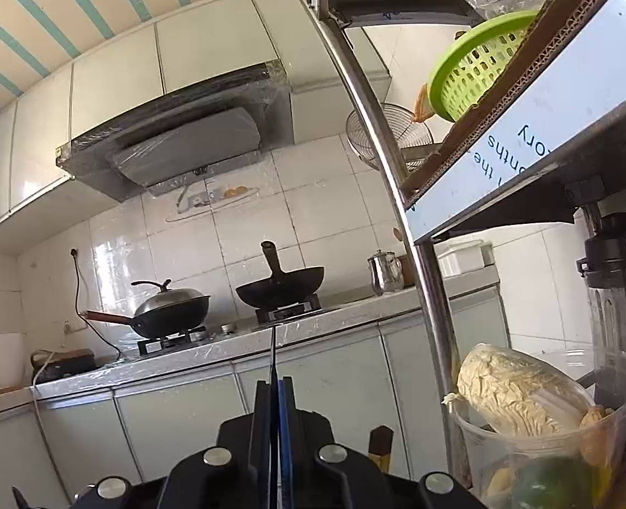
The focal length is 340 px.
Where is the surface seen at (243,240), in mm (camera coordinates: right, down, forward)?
(-302, -63, 1461)

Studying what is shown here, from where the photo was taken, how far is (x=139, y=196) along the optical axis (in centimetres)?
148.7

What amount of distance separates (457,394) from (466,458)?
0.12 metres

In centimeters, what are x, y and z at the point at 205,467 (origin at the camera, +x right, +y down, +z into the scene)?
(-2.4, 4.9, 6.5)

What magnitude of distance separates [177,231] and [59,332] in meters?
0.84

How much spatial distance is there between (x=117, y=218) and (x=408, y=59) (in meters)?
1.44

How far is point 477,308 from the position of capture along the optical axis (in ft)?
2.83

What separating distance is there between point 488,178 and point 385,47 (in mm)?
1165

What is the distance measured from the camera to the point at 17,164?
1088 millimetres

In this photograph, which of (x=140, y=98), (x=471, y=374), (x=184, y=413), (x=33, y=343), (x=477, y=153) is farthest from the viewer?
(x=33, y=343)

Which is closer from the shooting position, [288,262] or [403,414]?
[403,414]

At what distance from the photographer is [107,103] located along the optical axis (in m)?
1.13

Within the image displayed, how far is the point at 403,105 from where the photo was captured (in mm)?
1174

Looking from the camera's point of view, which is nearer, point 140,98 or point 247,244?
point 140,98

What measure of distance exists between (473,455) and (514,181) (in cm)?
35.3

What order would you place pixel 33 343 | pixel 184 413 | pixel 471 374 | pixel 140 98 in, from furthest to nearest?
1. pixel 33 343
2. pixel 140 98
3. pixel 184 413
4. pixel 471 374

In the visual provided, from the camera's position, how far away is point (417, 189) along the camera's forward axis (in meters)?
0.36

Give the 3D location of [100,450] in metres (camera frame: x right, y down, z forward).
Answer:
(-0.655, 0.592, 0.770)

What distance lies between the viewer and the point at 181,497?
5.4cm

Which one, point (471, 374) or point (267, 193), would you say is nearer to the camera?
point (471, 374)

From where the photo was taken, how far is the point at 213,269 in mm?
1436

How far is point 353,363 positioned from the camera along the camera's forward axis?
83.3 cm

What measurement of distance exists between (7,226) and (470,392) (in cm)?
181.3
